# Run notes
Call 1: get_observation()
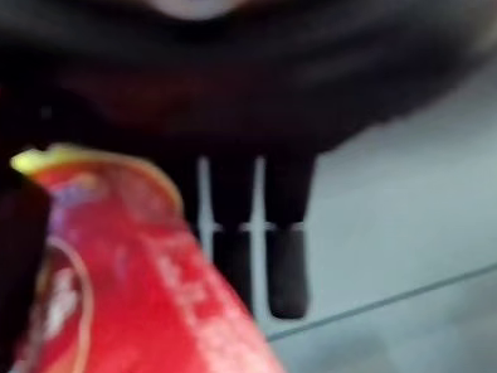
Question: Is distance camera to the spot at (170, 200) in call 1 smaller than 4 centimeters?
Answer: no

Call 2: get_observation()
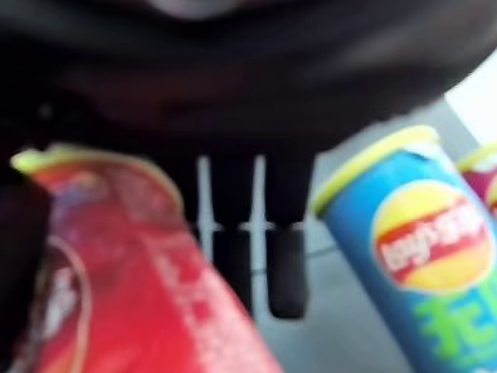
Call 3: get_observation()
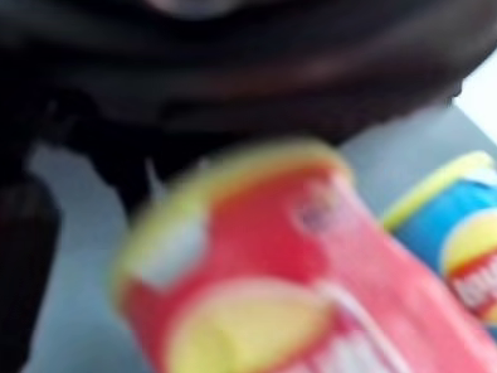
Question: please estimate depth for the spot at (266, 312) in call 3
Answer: approximately 7.5 centimeters

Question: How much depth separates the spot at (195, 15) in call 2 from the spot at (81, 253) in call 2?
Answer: approximately 2.3 centimeters

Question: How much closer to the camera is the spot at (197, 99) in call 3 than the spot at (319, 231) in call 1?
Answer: 27.2 centimeters

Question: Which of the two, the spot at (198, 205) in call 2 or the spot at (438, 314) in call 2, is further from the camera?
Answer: the spot at (438, 314) in call 2

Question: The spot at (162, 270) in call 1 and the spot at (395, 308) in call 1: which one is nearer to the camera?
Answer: the spot at (162, 270) in call 1

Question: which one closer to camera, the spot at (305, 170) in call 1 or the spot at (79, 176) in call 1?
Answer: the spot at (79, 176) in call 1

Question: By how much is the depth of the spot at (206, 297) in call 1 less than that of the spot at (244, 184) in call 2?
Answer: 5.2 centimeters

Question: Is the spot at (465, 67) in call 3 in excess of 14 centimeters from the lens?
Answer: no

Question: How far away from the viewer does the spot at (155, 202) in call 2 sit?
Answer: approximately 8.2 centimeters

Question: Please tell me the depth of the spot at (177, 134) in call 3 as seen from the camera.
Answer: approximately 6.9 centimeters

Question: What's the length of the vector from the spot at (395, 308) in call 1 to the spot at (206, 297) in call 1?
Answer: approximately 26.7 centimeters

